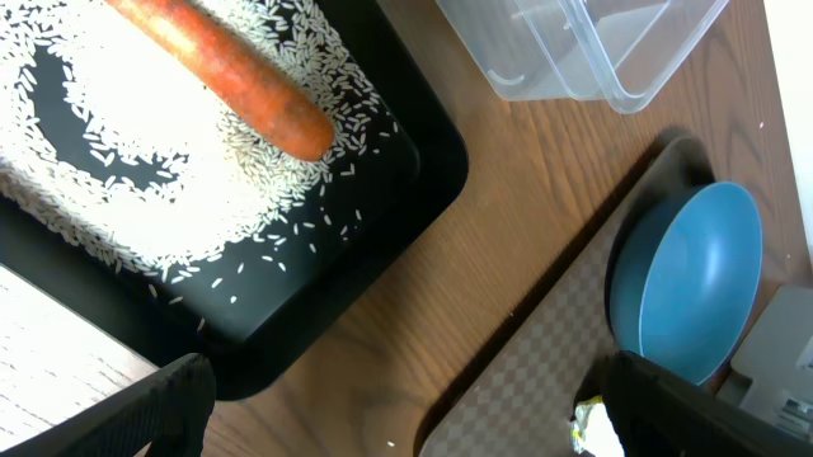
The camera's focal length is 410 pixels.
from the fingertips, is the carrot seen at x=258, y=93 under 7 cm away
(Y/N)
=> N
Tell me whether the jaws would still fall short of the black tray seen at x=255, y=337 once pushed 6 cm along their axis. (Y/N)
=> Y
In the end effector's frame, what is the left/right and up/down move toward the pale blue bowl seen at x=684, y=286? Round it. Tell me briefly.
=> The gripper should go 29 cm right and 17 cm down.
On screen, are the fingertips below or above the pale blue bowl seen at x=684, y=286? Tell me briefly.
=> The fingertips appear below the pale blue bowl seen at x=684, y=286 in the image.
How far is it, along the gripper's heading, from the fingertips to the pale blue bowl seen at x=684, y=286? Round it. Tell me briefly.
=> Estimated 29 cm.
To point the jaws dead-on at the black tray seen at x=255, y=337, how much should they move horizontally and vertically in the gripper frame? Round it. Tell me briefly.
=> The gripper should go 9 cm left and 8 cm down.
